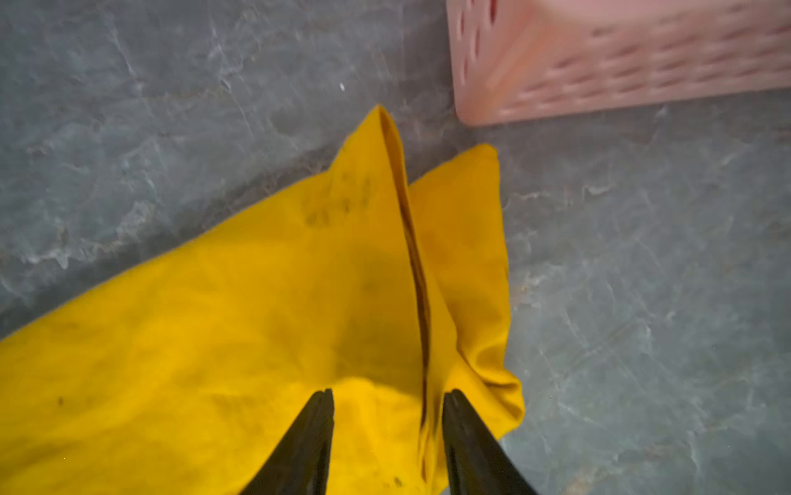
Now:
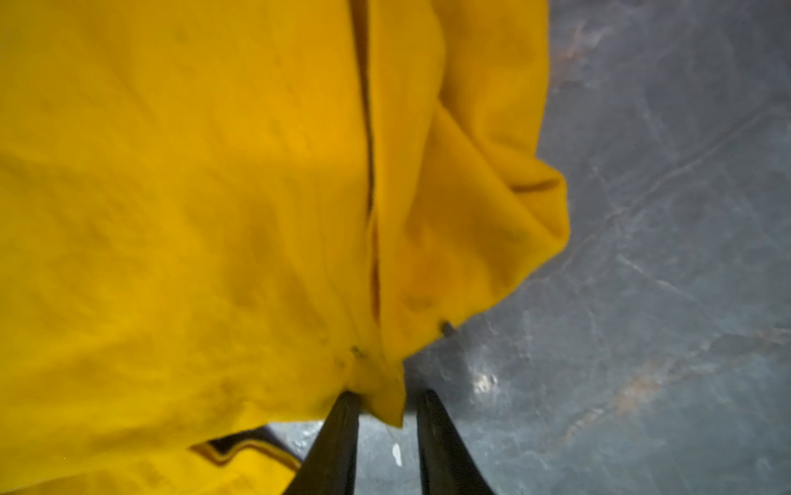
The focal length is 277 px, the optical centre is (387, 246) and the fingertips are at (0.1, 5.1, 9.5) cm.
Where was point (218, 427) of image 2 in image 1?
out of view
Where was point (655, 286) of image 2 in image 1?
[581, 420]
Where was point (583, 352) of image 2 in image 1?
[541, 464]
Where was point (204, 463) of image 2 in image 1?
out of view
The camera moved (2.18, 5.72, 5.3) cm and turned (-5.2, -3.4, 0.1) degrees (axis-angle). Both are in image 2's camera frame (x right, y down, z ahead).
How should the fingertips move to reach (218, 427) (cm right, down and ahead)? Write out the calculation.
Match in image 1: out of view, so can't triangulate
Depth by eye ~ 9.2 cm
Right of the camera ~ -5.6 cm
Down from the camera ~ 5.6 cm
From the fingertips = (right, down, depth) - fingertips = (-5.6, 5.6, 9.2) - (0.1, 5.1, 9.5) = (-5.7, 0.5, -0.3) cm
Between the fingers? no
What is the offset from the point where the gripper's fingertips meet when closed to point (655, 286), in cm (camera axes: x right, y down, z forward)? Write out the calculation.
Match in image 1: (581, 420)
Lens distortion: small, but non-square pixels can throw off triangulation
Depth by eye ~ 8.7 cm
Right of the camera = (x - centre x) * depth / focal length = (655 - 387) * 8.7 / 277 = 8.4 cm
Down from the camera = (y - centre y) * depth / focal length = (286 - 246) * 8.7 / 277 = 1.3 cm
From the fingertips = (right, down, depth) - fingertips = (8.4, 1.3, 8.7) - (0.1, 5.1, 9.5) = (8.3, -3.8, -0.8) cm
Between the fingers? no
